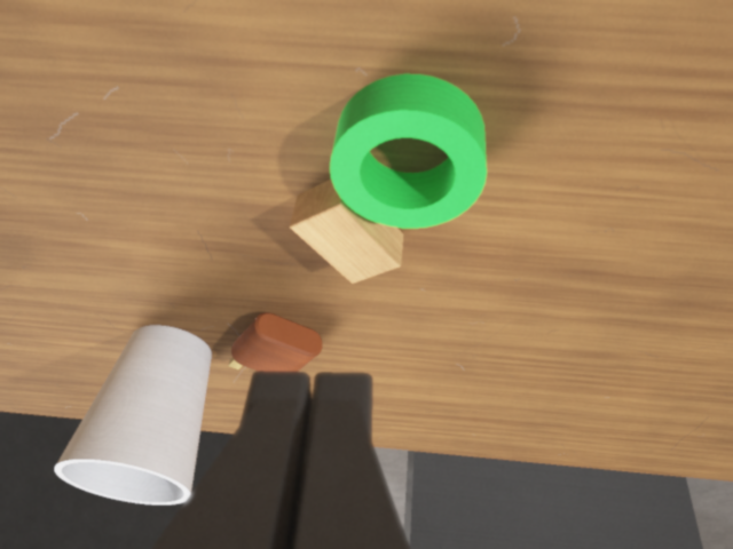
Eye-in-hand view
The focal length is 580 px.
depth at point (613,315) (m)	0.275
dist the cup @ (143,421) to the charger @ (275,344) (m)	0.074
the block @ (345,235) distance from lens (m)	0.220
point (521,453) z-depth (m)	0.419
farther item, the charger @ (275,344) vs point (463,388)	point (463,388)
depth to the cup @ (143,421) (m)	0.284
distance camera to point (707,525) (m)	2.397
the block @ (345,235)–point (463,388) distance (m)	0.167
